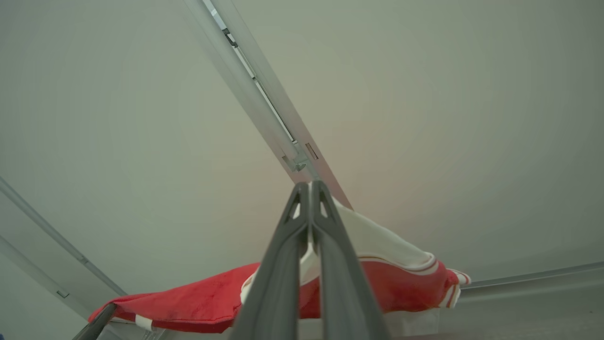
### What is the distance between the camera and the spot at column 529, row 76?
Its depth is about 23.5 centimeters.

### Which is nearer to us in this shot, the spot at column 527, row 31 or the spot at column 443, row 219?
Closer: the spot at column 527, row 31

### Please report the distance between the lens and the spot at column 526, row 221.
It's roughly 31.8 centimeters from the lens.

### What is the depth value of the spot at column 534, row 82?
23.6 centimeters.

### Give me the range from the camera to the spot at column 148, row 124.
Approximately 39.2 centimeters.

